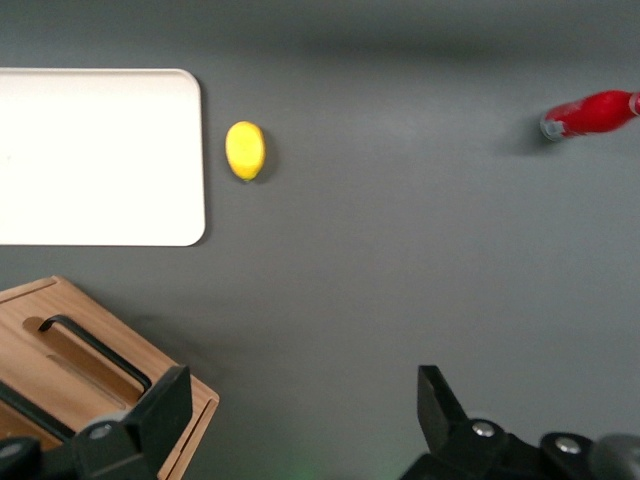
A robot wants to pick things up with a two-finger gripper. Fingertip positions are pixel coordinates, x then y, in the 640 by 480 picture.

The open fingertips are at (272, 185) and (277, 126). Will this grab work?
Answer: No

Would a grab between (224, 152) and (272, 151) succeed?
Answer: Yes

